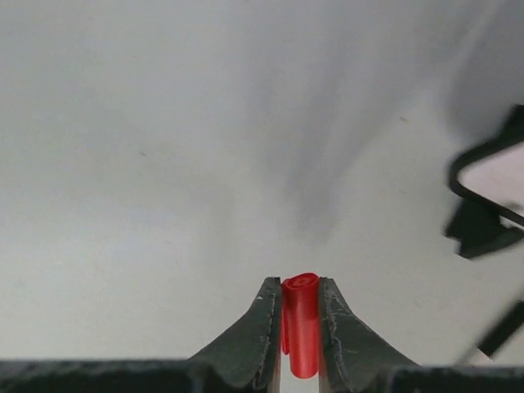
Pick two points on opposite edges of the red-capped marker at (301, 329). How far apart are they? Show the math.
Real size ~ 3.2 cm
Edges: (301, 274), (301, 377)
Size in the image = 377 - 274 = 103 px
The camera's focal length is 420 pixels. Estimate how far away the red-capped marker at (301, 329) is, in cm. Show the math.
Distance = focal length * real size / size in the image = 420 * 3.2 / 103 = 13.0 cm
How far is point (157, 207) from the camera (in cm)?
15.3
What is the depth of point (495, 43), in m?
0.178
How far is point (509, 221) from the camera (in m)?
0.222
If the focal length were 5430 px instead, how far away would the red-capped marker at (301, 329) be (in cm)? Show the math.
Distance = focal length * real size / size in the image = 5430 * 3.2 / 103 = 168.7 cm
